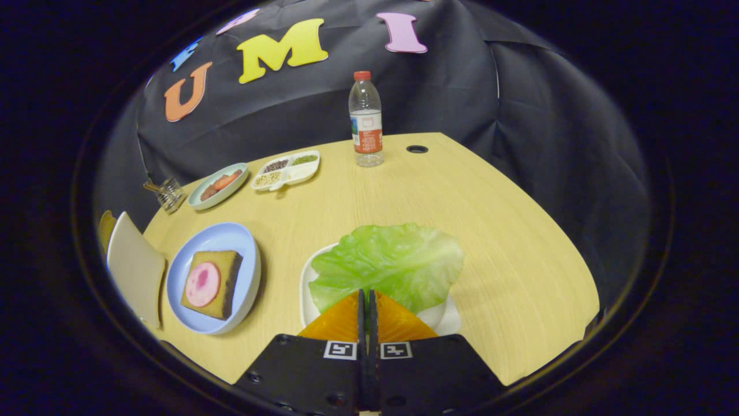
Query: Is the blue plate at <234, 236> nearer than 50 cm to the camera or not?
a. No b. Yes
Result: b
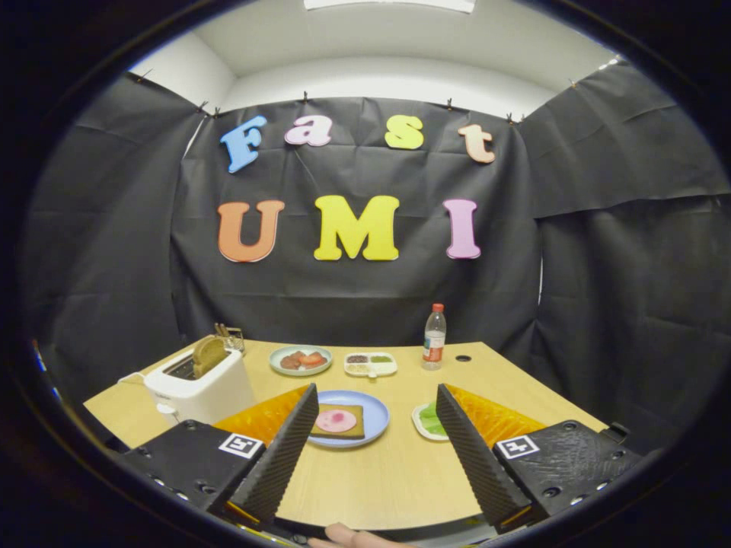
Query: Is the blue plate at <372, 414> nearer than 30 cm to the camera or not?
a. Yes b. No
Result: b
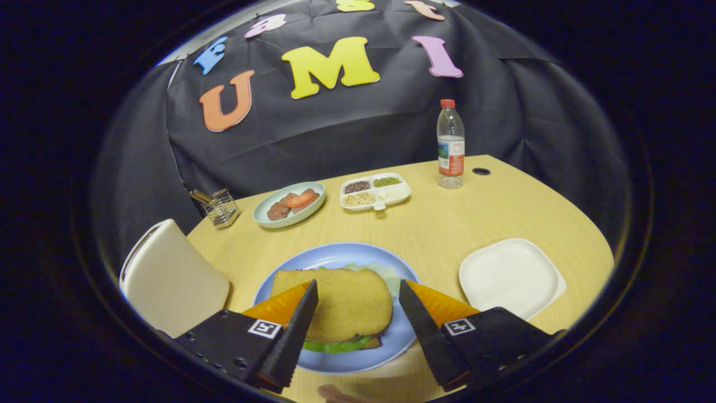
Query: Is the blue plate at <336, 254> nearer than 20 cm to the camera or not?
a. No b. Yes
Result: a
